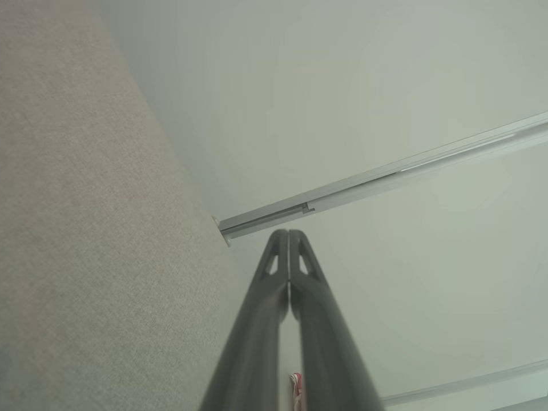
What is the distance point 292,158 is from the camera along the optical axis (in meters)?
0.704

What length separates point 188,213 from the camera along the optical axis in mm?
363

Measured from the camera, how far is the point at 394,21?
0.576m

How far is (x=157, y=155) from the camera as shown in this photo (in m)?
0.340

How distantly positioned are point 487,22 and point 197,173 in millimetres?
746

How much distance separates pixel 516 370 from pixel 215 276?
1589mm

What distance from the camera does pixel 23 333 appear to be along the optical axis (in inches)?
5.59

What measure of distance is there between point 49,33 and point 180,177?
18.9cm

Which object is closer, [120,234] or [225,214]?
[120,234]

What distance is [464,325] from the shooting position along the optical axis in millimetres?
1018

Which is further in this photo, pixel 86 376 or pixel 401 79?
pixel 401 79

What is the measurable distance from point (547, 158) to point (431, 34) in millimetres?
520

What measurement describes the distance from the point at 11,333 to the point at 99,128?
0.578 ft

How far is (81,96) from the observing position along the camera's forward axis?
0.806ft

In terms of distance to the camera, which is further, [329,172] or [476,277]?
[476,277]

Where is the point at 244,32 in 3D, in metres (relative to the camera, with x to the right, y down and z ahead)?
(-0.059, -0.351, 0.579)

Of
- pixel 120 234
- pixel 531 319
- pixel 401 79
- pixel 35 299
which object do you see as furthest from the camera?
pixel 531 319

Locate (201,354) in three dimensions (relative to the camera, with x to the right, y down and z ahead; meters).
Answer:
(-0.071, 0.147, 0.270)

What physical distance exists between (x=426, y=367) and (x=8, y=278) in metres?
1.459

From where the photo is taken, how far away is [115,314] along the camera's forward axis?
7.76 inches

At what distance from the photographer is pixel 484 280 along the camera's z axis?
0.917m

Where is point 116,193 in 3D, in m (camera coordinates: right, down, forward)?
(-0.133, -0.010, 0.243)

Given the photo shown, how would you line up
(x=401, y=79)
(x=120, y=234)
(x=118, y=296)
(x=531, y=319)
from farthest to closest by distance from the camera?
(x=531, y=319), (x=401, y=79), (x=120, y=234), (x=118, y=296)
